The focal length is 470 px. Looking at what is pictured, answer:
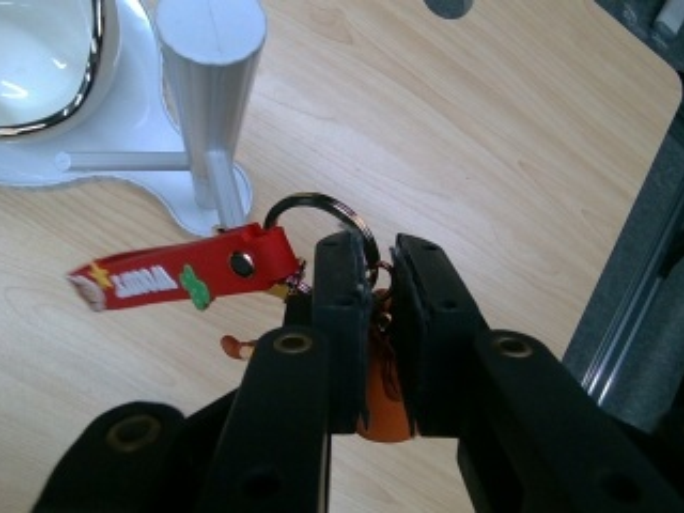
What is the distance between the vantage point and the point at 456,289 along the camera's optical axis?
0.085 meters

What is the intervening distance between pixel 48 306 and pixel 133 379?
2.91 inches

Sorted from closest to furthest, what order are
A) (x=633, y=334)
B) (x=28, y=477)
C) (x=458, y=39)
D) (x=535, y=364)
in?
(x=535, y=364) < (x=28, y=477) < (x=458, y=39) < (x=633, y=334)

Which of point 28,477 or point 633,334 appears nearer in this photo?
point 28,477

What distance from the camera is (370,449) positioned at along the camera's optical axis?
361 millimetres

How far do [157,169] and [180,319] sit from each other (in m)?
0.164

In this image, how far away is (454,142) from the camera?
385mm

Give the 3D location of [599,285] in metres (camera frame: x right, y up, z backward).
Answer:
(0.675, -0.076, -1.221)

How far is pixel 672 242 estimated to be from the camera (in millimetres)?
1270

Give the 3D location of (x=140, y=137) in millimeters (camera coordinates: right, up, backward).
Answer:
(-136, 80, -309)

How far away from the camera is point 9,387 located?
298mm

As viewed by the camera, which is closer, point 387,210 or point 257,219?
point 257,219

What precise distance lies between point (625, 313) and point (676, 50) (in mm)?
766

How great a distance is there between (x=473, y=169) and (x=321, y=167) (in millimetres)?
130

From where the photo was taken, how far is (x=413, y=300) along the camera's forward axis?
8.5 centimetres

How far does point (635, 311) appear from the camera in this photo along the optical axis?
1.251 m

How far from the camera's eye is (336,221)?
14.08 inches
